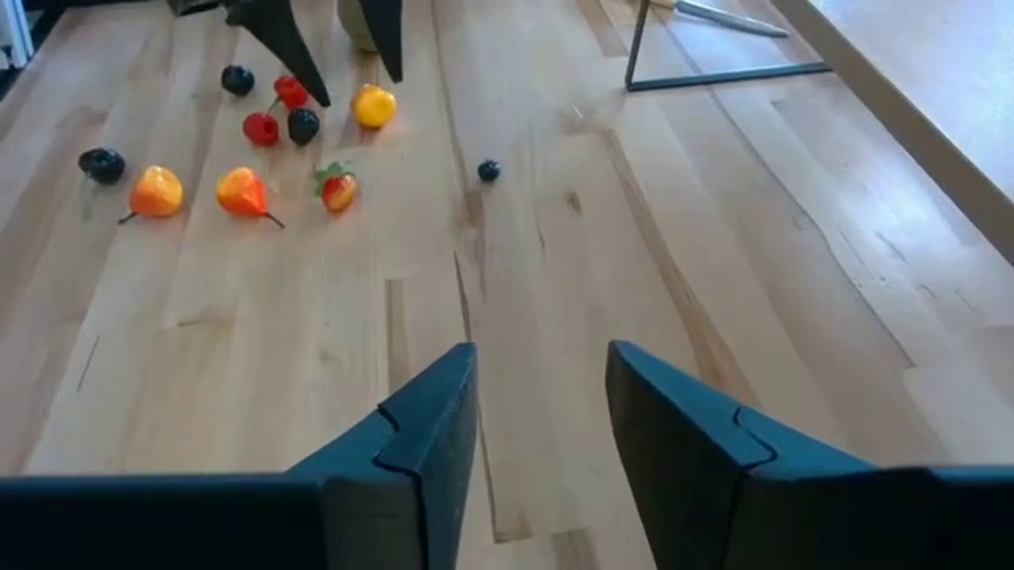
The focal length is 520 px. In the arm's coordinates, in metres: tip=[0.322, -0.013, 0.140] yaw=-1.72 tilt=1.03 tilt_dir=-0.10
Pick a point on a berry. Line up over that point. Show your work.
Berry: pixel (304, 124)
Going straight down, the gripper lands at: (552, 533)
Offset right in the picture ≈ -0.166 m
Offset up in the picture ≈ 0.273 m
Picture right, in the arm's axes = (cos(yaw), sin(yaw)) = (cos(-1.72), sin(-1.72)) = (-0.149, -0.989)
Picture up, in the arm's axes = (-sin(yaw), cos(yaw)) = (0.989, -0.149)
Move = offset right × picture right + offset up × picture up = -0.166 × (-0.149, -0.989) + 0.273 × (0.989, -0.149) = (0.295, 0.123) m
Target = tip + move = (0.322, -0.013) + (0.295, 0.123) = (0.617, 0.110) m
Length of the move = √(0.295² + 0.123²) = 0.320 m
Already lined up (within 0.02 m)? 0.320 ≥ 0.02, so no
